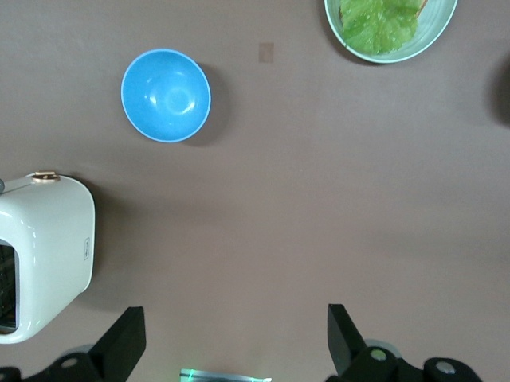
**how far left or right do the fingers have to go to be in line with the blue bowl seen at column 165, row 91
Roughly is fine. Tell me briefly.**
Should be 0.14 m to the left.

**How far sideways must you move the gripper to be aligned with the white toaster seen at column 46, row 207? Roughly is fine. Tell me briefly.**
It's 0.29 m to the left.

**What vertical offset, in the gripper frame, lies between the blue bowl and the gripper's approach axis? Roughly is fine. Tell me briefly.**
Just 0.20 m up.

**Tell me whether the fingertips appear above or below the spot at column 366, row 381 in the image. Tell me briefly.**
The fingertips appear above the spot at column 366, row 381 in the image.

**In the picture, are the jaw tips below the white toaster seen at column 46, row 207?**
Yes.

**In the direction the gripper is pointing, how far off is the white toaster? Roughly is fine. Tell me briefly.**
About 0.28 m along the axis.

